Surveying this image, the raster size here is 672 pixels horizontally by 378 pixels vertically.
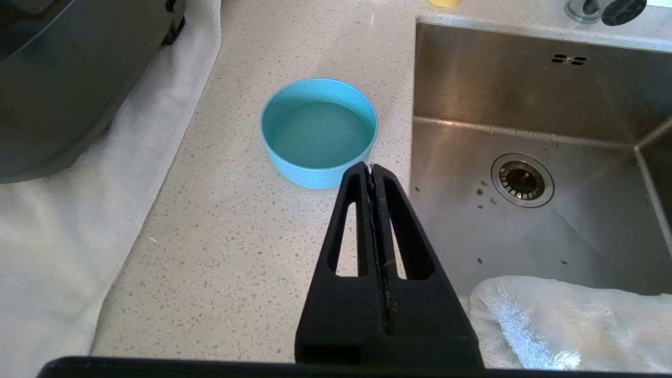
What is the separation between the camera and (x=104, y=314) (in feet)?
0.938

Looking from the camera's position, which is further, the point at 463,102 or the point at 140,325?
the point at 463,102

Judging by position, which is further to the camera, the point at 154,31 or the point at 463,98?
the point at 463,98

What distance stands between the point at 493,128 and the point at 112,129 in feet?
1.830

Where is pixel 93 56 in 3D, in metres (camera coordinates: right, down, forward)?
(-0.215, -0.117, 0.295)

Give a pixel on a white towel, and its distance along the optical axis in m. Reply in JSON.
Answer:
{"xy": [567, 321], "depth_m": 0.250}

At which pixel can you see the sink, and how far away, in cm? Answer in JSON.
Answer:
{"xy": [530, 137], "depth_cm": 58.3}

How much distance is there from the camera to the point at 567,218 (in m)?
0.514

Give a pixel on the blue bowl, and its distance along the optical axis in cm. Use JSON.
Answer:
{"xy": [318, 132], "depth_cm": 36.7}

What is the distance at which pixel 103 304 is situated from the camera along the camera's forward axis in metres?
0.289

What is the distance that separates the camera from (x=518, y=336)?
0.247 metres

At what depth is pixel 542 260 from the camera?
479mm

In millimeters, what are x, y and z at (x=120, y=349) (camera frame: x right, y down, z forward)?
(-177, 130, 274)

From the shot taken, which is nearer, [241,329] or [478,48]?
[241,329]

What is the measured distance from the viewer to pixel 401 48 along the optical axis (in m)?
0.457

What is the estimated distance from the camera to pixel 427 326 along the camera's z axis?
0.068 meters

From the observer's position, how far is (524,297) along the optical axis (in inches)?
10.33

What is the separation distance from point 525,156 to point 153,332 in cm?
57.4

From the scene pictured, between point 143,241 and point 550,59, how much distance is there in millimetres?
559

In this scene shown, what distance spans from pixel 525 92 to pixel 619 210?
0.234m
